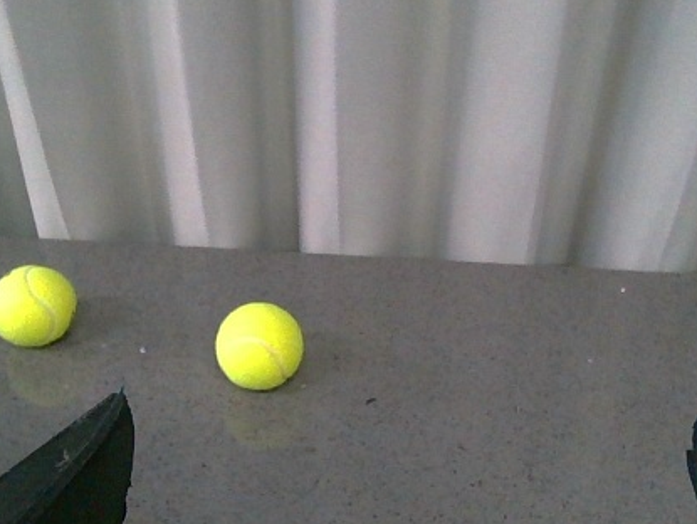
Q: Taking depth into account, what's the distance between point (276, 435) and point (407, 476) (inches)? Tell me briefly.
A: distance from point (276, 435) to point (407, 476) is roughly 4 inches
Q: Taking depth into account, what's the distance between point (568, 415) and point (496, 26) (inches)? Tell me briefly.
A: distance from point (568, 415) to point (496, 26) is roughly 14 inches
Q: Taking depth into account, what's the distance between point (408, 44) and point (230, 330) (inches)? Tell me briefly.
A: distance from point (408, 44) to point (230, 330) is roughly 12 inches
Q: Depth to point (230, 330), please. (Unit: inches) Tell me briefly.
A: Relative to the camera, point (230, 330) sits at a depth of 20 inches.
